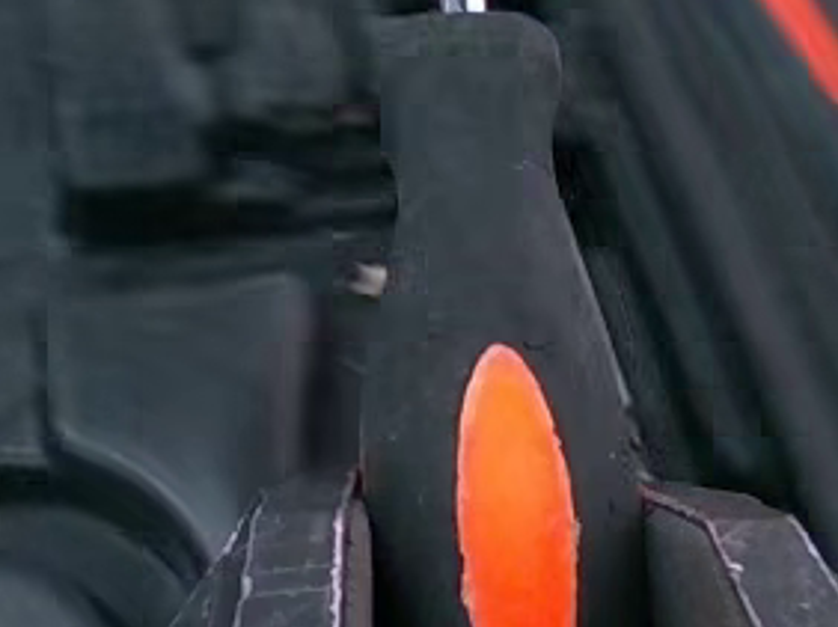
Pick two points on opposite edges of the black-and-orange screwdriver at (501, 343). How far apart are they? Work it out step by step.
True span ≈ 1.8 cm
Endpoints: (376, 351), (602, 337)
Apparent span = √((602 - 376)² + (351 - 337)²) = 226 px
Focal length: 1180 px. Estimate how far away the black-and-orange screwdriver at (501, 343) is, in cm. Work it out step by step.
Distance from the camera = focal length · true span / apparent span = 1180 · 1.8 / 226 = 9.4 cm
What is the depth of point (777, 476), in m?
0.149
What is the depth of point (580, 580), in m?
0.083
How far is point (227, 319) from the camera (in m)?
0.152
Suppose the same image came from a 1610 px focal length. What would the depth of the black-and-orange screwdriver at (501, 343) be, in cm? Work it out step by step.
Distance from the camera = focal length · true span / apparent span = 1610 · 1.8 / 226 = 12.8 cm
